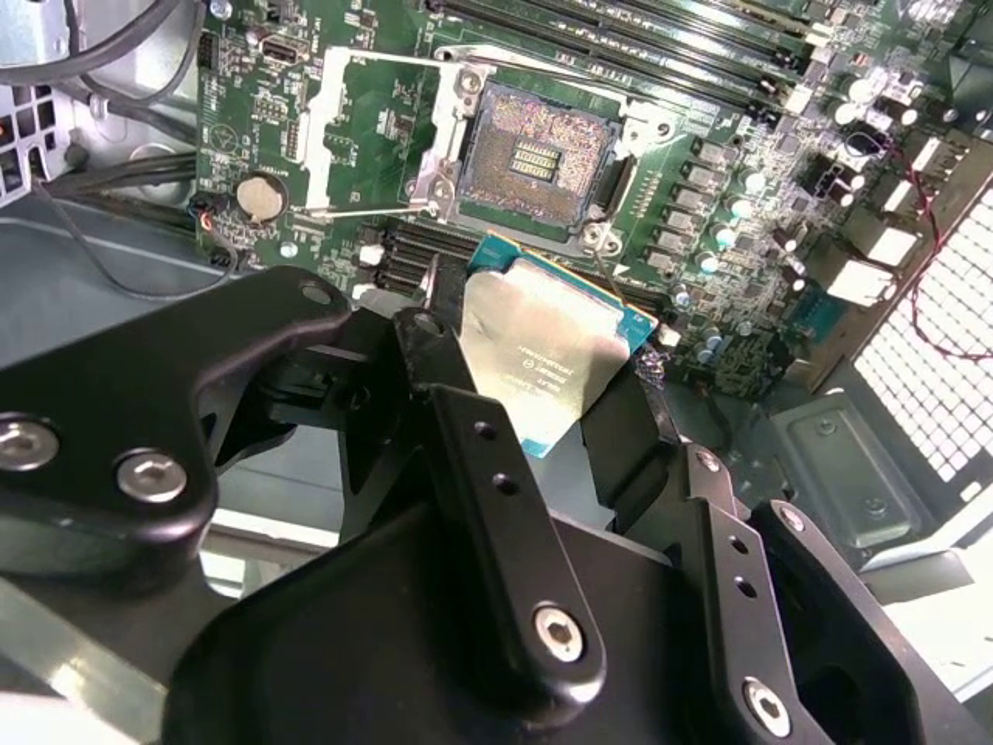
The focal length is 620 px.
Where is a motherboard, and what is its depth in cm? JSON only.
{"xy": [688, 151], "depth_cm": 26.2}
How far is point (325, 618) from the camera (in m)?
0.06
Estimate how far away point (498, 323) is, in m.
0.14
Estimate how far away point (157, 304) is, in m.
0.26
